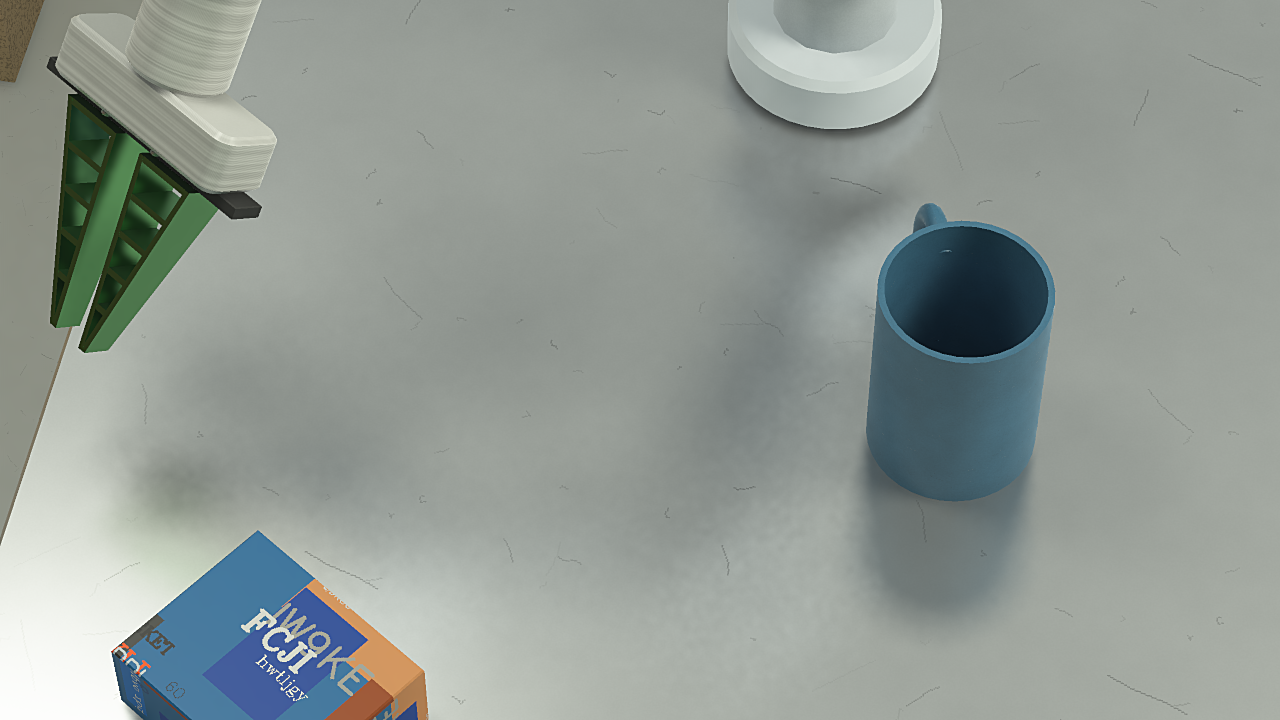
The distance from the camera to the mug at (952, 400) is 1.72 m.
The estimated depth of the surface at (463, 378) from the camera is 1.82 m.
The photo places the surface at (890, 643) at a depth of 1.74 m.
